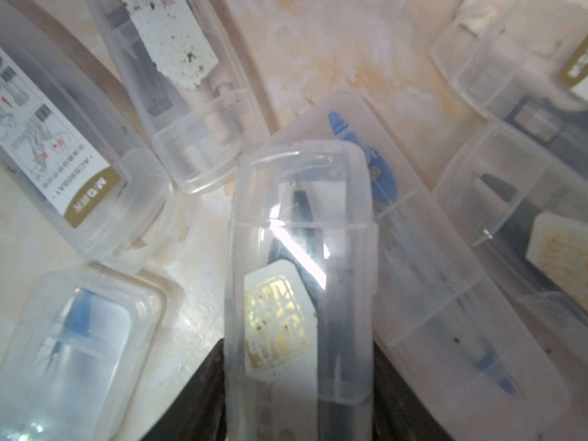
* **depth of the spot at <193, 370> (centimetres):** 10.1
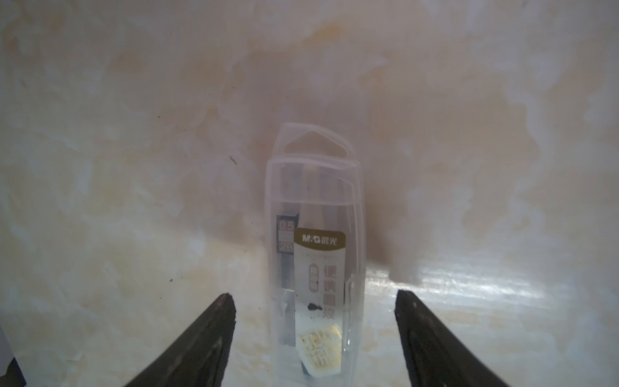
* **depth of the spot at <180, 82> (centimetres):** 10.3
